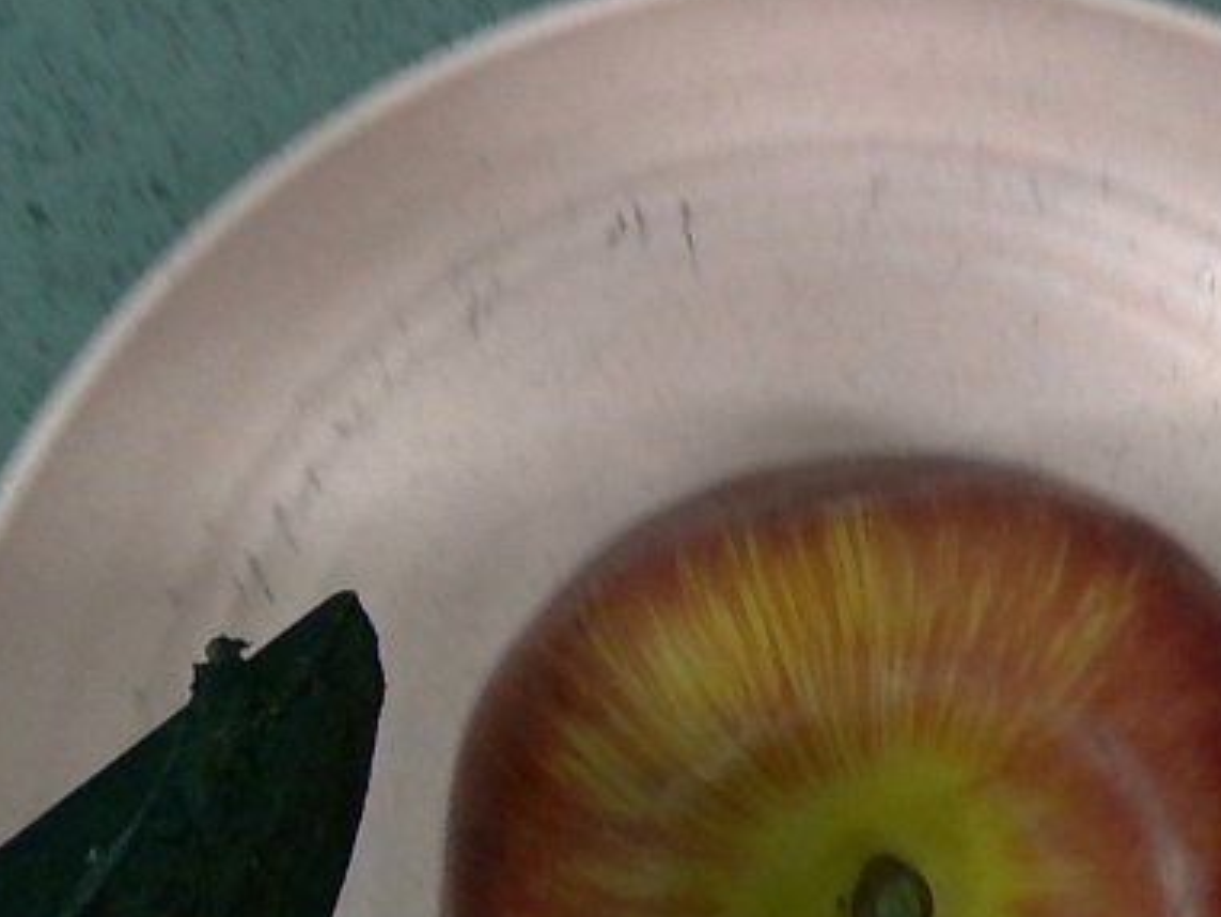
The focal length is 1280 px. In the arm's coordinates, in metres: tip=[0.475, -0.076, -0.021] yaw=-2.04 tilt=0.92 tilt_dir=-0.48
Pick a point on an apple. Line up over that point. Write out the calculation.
Apple: at (886, 822)
Spot straight below the gripper: (909, 638)
Offset right in the picture ≈ -0.003 m
Offset up in the picture ≈ -0.015 m
Picture right, in the arm's axes = (cos(yaw), sin(yaw)) = (cos(-2.04), sin(-2.04)) = (-0.452, -0.892)
Picture up, in the arm's axes = (-sin(yaw), cos(yaw)) = (0.892, -0.452)
Move = offset right × picture right + offset up × picture up = -0.003 × (-0.452, -0.892) + (-0.015) × (0.892, -0.452) = (-0.012, 0.009) m
Target = tip + move = (0.475, -0.076) + (-0.012, 0.009) = (0.463, -0.067) m
Length of the move = √((-0.012)² + 0.009²) = 0.015 m
Already lined up (within 0.02 m)? 0.015 < 0.02, so yes
